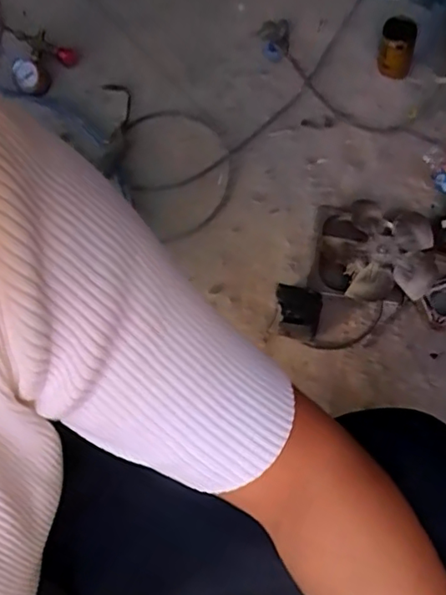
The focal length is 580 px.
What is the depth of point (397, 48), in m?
1.07
